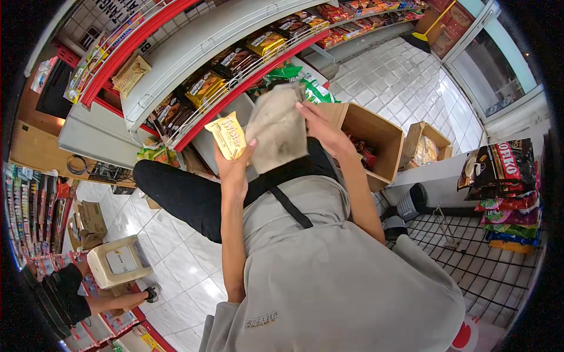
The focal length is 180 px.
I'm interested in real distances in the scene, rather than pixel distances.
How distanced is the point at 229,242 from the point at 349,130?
826mm

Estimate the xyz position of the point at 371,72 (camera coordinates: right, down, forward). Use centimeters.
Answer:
(83.9, -94.3, 130.9)

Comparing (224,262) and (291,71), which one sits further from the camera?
(291,71)

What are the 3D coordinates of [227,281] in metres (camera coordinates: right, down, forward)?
(-0.143, 0.287, 0.411)

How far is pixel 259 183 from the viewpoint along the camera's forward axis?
1.855 ft

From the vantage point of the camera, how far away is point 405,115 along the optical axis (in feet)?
3.988

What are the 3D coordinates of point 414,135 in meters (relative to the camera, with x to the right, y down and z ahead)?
(0.807, -0.235, 0.849)

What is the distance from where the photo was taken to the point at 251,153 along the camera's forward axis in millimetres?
403

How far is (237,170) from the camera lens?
0.387 m

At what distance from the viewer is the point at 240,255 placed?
1.373 feet

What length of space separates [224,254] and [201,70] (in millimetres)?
659

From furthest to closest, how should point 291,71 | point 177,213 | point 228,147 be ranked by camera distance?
point 291,71 > point 177,213 > point 228,147

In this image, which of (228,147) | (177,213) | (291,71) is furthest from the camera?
(291,71)

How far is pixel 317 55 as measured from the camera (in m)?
1.204

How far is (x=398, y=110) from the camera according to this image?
1226 mm

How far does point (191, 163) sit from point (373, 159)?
39.72 inches

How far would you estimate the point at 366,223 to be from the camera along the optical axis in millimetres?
376

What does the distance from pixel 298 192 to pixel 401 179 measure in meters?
0.764

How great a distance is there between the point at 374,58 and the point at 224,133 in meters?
1.745

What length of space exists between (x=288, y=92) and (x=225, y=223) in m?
0.335

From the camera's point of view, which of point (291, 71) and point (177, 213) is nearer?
point (177, 213)

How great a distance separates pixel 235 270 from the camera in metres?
0.403
